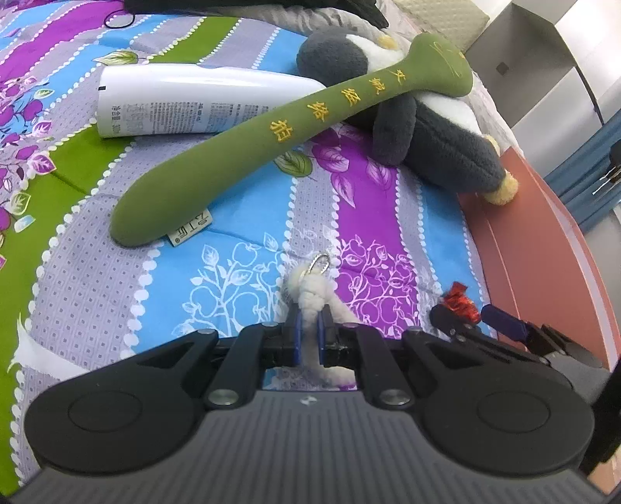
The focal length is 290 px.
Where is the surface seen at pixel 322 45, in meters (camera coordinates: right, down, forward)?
(0.014, -0.229, 0.278)

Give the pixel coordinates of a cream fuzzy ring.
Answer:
[310, 298]

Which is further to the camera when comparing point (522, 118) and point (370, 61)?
point (522, 118)

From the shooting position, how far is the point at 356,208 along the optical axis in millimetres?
261

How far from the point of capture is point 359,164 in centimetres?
29.9

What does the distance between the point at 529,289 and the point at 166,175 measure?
351 mm

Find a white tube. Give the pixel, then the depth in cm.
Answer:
(186, 101), 18.2 cm

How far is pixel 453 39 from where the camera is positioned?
1.394 metres

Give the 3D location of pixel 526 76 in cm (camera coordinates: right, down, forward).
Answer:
(153.0, -118.6, 135.6)

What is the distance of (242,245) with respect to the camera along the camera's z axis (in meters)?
0.183

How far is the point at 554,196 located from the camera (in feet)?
1.242

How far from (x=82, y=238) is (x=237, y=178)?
10.5 centimetres

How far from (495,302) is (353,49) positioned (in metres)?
0.331

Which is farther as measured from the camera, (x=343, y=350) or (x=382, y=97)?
(x=382, y=97)

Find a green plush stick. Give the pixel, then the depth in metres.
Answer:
(271, 128), 0.179 metres

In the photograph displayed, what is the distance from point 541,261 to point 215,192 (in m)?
0.326

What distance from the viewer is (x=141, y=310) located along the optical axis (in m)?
0.130

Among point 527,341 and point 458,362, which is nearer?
point 458,362

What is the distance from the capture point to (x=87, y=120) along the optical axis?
0.167 metres

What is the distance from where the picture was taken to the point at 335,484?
0.035 m
